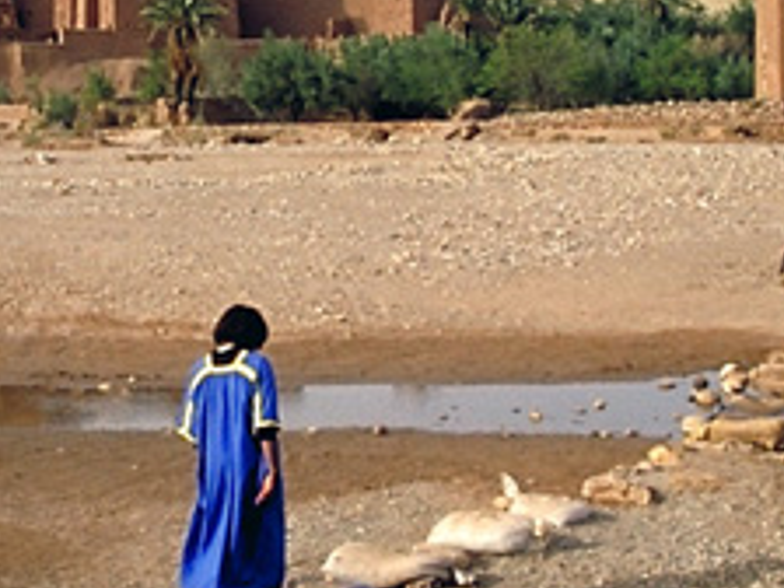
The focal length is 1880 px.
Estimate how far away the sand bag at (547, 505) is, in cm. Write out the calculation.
Edge pixels: (500, 484), (592, 515)
True size ≈ 42.1 cm
Size in pixels = √((592 - 500)² + (515 - 484)²) = 97 px
Depth = focal length × true size / size in pixels = 1880 × 42.1 / 97 = 816.0 cm
